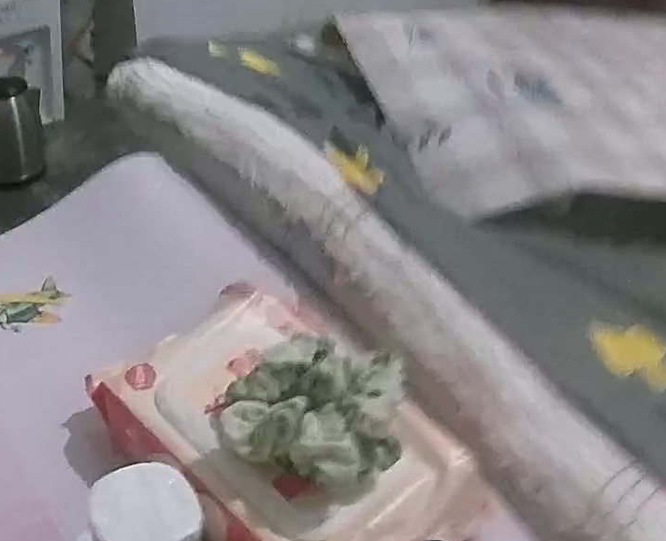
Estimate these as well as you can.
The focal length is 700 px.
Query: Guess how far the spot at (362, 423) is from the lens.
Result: 288mm
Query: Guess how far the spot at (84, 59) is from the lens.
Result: 1608mm
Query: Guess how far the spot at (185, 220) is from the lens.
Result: 490mm
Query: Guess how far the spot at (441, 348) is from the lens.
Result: 392mm
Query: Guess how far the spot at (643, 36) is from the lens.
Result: 858mm
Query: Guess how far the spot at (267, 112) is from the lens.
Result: 533mm
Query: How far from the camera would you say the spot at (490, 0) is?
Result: 2693mm
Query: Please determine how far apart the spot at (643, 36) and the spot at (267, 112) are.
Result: 616mm
